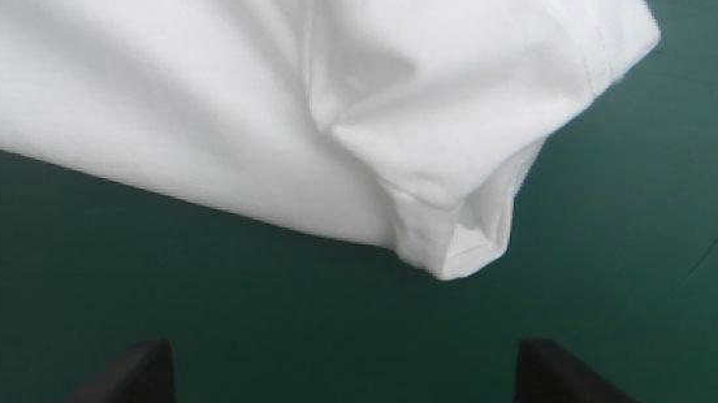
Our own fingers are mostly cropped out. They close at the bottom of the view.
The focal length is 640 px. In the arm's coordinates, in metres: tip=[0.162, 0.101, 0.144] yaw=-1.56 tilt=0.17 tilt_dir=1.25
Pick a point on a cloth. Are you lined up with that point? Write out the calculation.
Cloth: at (350, 87)
Where the gripper would land: (376, 254)
Offset right in the image ~ -0.004 m
Offset up in the image ~ 0.051 m
Image right, in the arm's axes = (cos(yaw), sin(yaw)) = (cos(-1.56), sin(-1.56)) = (0.011, -1.000)
Image up, in the arm's axes = (-sin(yaw), cos(yaw)) = (1.000, 0.011)
Move = offset right * image right + offset up * image up = -0.004 * (0.011, -1.000) + 0.051 * (1.000, 0.011) = (0.051, 0.005) m
Goal = tip + move = (0.162, 0.101) + (0.051, 0.005) = (0.213, 0.106) m
Length of the move = sqrt(0.051**2 + 0.005**2) = 0.051 m
Lined up (within 0.02 m)? 0.051 >= 0.02, so no
